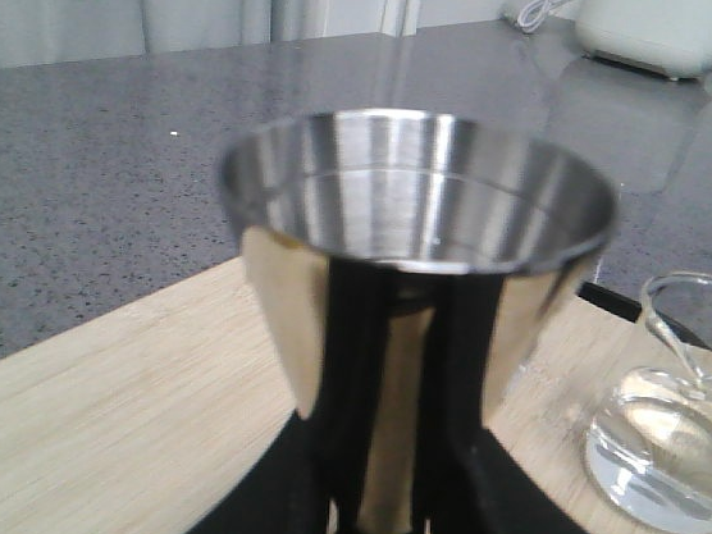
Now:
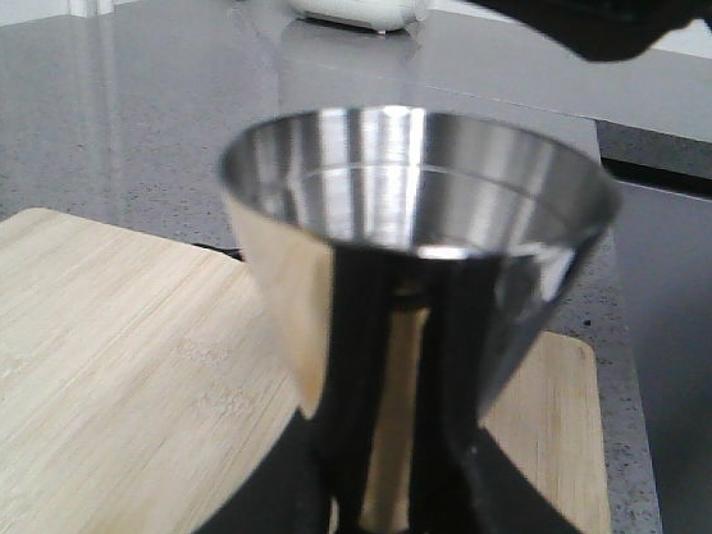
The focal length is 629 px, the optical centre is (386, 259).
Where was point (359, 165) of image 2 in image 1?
moved
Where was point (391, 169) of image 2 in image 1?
moved
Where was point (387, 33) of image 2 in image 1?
[679, 81]
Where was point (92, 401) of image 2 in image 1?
hidden
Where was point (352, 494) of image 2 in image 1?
on the gripper
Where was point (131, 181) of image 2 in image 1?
hidden
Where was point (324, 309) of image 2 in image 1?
moved
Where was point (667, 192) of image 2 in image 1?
out of view
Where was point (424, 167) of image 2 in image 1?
moved
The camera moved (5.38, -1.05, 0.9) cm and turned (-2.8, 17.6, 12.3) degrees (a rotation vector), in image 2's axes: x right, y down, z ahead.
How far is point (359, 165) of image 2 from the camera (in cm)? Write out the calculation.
In image 1: it moved, so can't triangulate
Estimated depth ≈ 11.6 cm
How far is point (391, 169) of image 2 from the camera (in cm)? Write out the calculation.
In image 1: it moved, so can't triangulate
Estimated depth ≈ 11.7 cm
